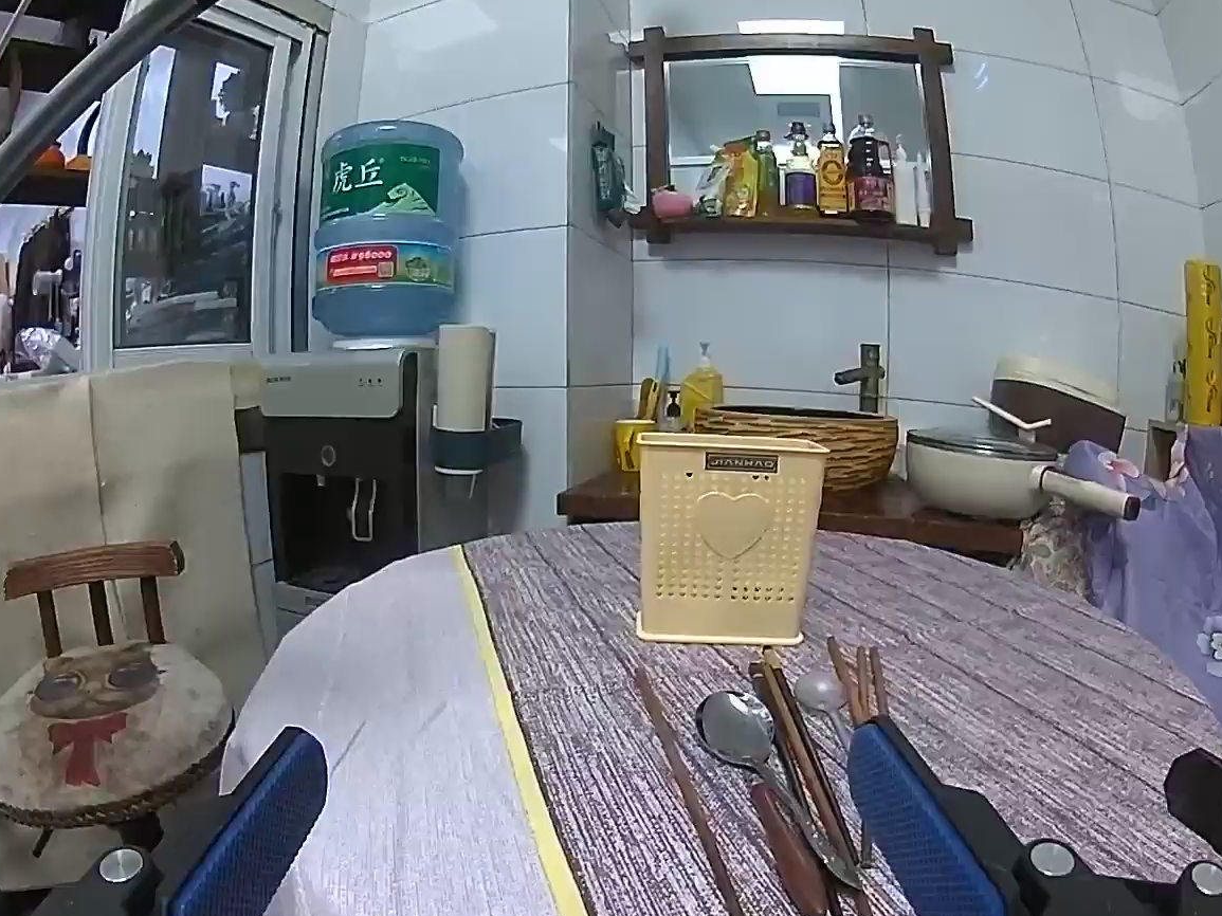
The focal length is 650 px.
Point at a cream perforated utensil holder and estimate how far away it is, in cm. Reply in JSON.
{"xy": [727, 506], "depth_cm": 46.2}
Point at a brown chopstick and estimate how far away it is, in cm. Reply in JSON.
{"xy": [644, 682], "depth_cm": 42.5}
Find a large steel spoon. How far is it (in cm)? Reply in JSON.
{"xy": [732, 720], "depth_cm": 34.5}
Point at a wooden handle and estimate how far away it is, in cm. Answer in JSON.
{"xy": [797, 868], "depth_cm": 23.8}
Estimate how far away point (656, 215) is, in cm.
129.4
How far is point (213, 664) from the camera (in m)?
0.98
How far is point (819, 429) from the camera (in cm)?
97.6
